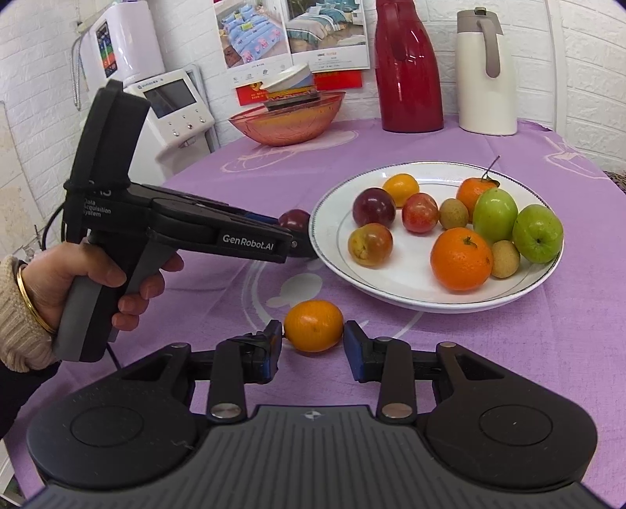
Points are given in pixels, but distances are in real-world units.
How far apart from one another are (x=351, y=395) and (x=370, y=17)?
2.273 feet

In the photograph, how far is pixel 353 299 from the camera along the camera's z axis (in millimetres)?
194

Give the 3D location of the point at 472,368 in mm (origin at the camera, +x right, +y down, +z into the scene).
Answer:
(48, 34, 75)

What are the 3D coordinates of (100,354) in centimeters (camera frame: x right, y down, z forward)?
(-14.2, 6.6, 14.8)

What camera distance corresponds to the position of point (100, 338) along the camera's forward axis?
0.145 metres

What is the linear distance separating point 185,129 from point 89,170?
2.251 ft

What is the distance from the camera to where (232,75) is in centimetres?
66.8

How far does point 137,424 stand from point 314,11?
74.8 centimetres

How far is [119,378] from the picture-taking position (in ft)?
0.197

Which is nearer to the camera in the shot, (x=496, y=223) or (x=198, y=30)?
(x=496, y=223)

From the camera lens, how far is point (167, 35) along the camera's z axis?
0.641 metres

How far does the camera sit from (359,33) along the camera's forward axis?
0.500 metres

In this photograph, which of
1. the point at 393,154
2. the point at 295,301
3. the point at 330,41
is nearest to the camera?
the point at 295,301

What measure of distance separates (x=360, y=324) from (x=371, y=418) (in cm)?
12.4

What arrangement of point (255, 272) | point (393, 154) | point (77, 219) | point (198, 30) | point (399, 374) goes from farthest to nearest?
point (198, 30) → point (393, 154) → point (255, 272) → point (77, 219) → point (399, 374)

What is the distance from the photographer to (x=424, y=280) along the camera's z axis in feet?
0.608

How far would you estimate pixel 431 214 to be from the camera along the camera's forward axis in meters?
0.206

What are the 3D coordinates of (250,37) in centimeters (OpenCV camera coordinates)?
(-16.3, -55.9, 58.1)

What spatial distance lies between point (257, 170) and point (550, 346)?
0.469 meters

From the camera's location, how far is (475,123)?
1.487 feet

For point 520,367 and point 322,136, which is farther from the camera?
point 322,136

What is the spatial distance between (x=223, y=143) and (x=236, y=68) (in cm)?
25.8

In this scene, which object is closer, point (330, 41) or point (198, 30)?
point (330, 41)
